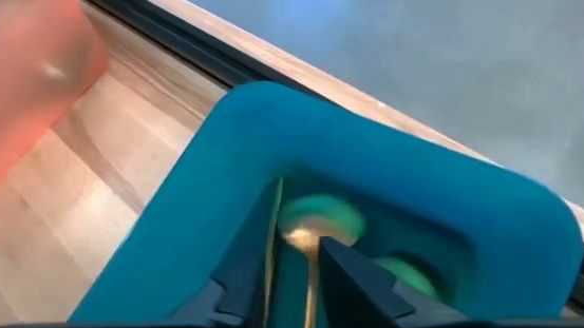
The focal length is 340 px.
The teal bin at (x=458, y=214) appears at a camera distance of 5.2in.
The side of the gripper that the teal bin at (x=458, y=214) is on is the right.
